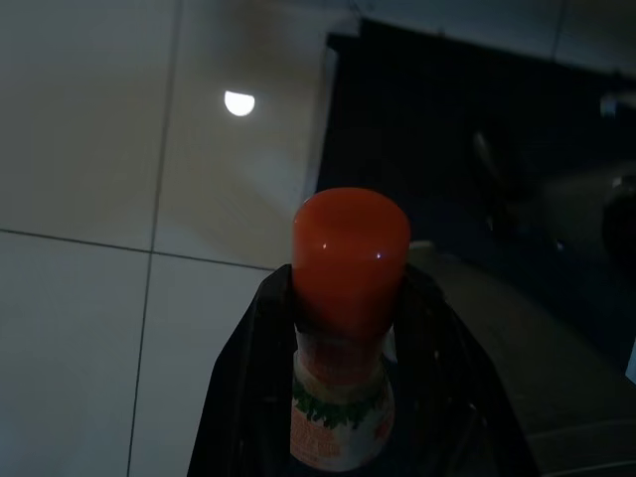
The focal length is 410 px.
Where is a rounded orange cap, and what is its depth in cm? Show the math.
Pixel: (352, 234)
Edge pixels: (331, 333), (360, 188)
Size in the image = √((360 - 331)² + (333 - 188)²) = 148 px
Physical size ≈ 3.3 cm
Distance = focal length × physical size / size in the image = 410 × 3.3 / 148 = 9.1 cm
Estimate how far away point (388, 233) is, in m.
0.084
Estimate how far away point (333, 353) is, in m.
0.096
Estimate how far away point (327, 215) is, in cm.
8.7
